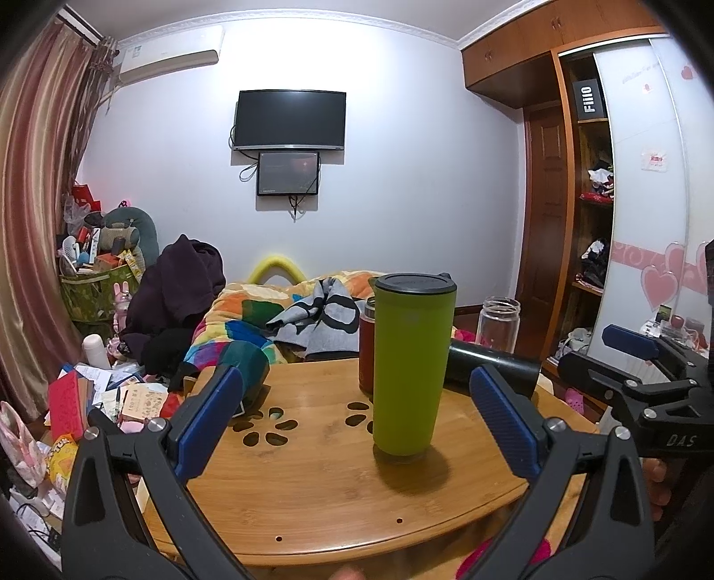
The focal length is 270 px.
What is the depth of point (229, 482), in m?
0.190
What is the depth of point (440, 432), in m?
0.273
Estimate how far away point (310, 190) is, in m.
1.693
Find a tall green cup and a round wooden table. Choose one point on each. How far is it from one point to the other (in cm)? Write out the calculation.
Tall green cup: pixel (411, 363), depth ~ 19.8 cm
Round wooden table: pixel (321, 499), depth ~ 18.7 cm
Offset in the image plane ~ 14.8 cm
Depth offset = 19.8 - 18.7 = 1.1 cm
Straight-line distance = sqrt(offset in the image plane**2 + depth offset**2) = sqrt(14.8**2 + 1.1**2) = 14.8 cm
